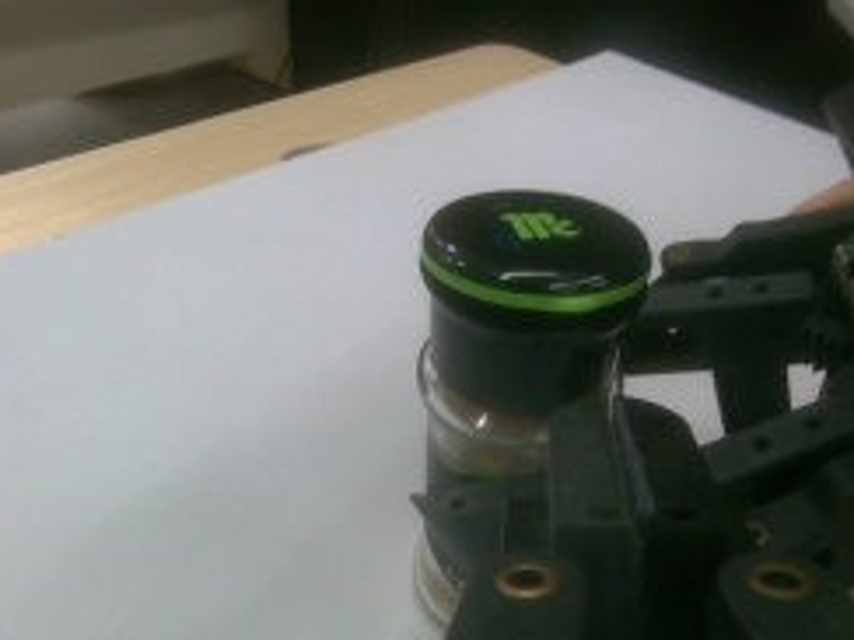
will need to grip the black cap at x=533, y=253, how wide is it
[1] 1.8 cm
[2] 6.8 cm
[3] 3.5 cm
[3] 3.5 cm
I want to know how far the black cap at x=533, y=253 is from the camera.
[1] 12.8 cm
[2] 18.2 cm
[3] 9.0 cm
[1] 12.8 cm
